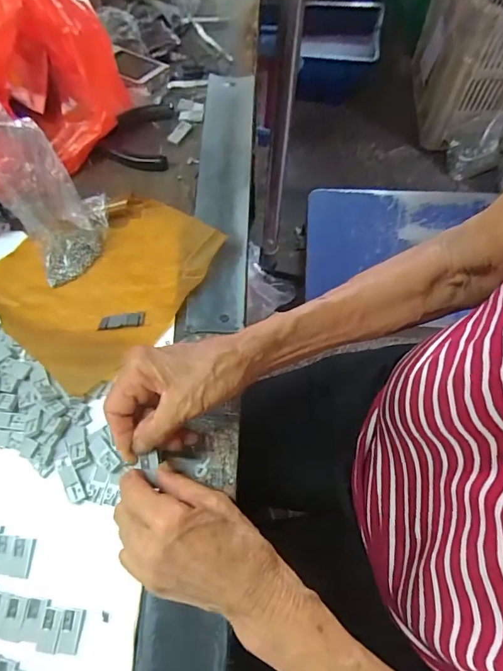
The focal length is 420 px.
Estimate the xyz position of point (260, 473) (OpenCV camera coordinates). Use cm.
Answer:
(0.9, 15.3, 45.1)

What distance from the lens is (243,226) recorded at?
43.5 cm

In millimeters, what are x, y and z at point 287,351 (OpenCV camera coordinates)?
(25, 14, 310)

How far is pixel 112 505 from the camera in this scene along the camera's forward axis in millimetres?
293

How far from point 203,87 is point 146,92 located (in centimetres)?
7.5

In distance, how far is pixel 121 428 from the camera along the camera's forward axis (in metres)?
0.281

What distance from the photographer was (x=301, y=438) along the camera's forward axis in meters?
0.458

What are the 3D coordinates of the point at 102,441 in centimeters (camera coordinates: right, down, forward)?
(-11.4, 8.2, 30.9)

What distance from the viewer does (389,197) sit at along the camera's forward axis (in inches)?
48.07

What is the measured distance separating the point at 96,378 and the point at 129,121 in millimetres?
322

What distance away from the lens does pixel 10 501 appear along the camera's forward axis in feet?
0.973

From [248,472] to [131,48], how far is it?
0.537 m

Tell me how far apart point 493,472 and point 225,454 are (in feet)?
0.573

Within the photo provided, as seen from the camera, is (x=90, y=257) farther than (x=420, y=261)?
Yes

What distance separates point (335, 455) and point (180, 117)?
1.371 ft

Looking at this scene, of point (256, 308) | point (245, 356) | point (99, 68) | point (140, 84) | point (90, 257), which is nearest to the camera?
point (245, 356)

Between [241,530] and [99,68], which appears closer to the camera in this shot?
[241,530]

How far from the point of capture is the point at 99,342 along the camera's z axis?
14.16 inches

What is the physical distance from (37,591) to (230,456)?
16.7 centimetres

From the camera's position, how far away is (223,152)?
488 mm

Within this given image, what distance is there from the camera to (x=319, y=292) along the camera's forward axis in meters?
1.207

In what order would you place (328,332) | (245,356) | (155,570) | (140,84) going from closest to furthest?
(155,570), (245,356), (328,332), (140,84)

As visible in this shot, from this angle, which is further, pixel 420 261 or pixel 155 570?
pixel 420 261
